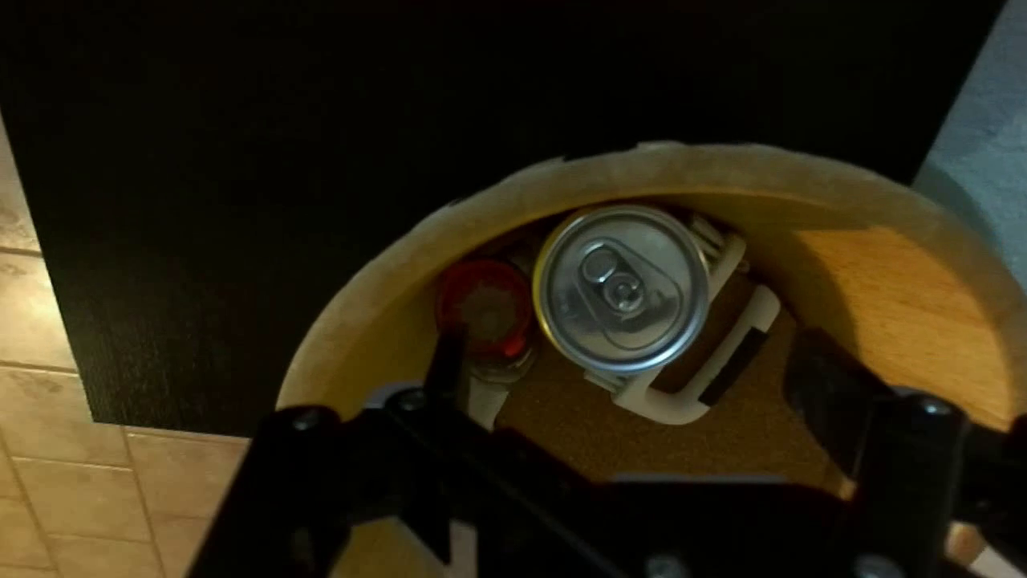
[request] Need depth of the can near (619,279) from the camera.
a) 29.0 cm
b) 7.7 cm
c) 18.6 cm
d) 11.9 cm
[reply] c
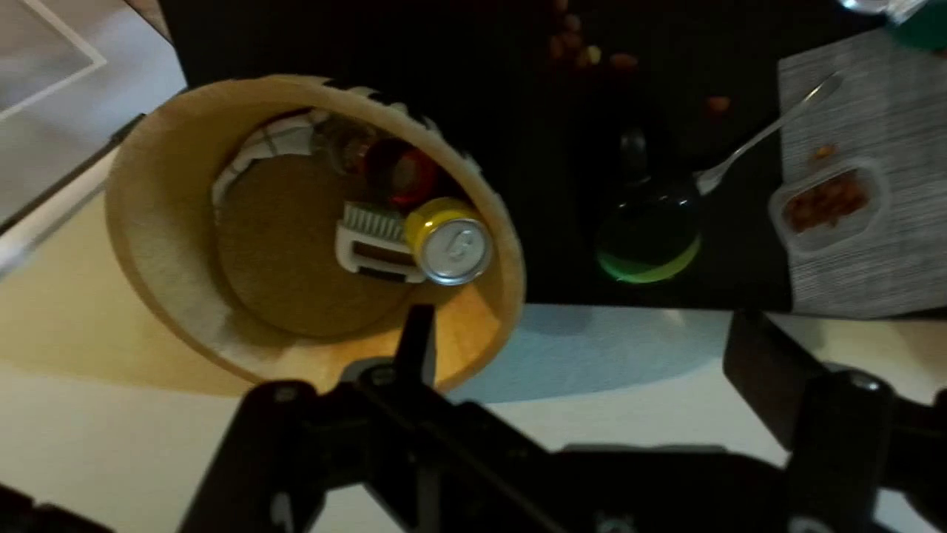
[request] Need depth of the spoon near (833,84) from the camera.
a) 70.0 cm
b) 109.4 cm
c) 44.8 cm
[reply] c
